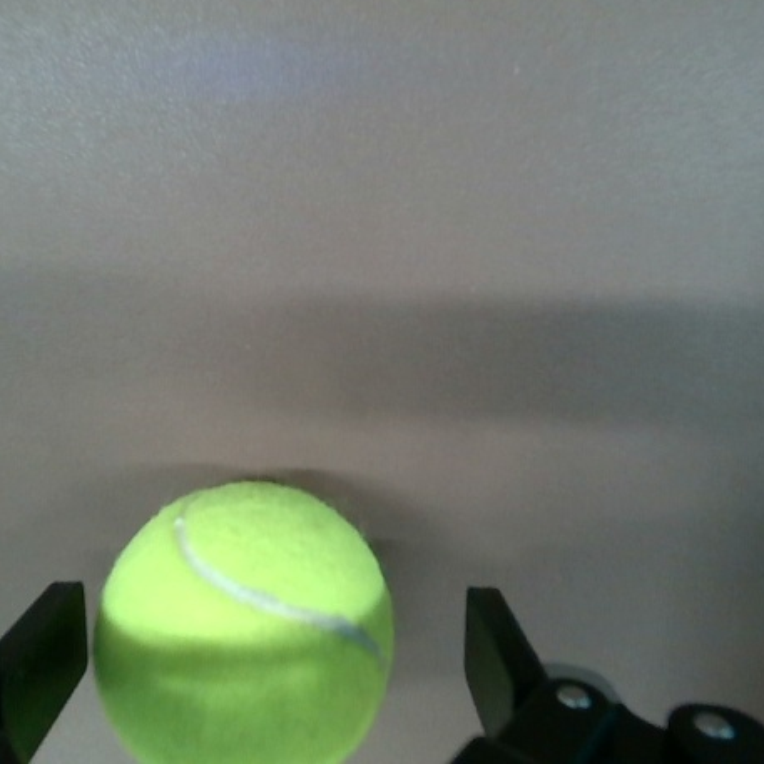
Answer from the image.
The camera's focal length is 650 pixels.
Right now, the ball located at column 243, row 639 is 3.8 centimetres from the gripper tips.
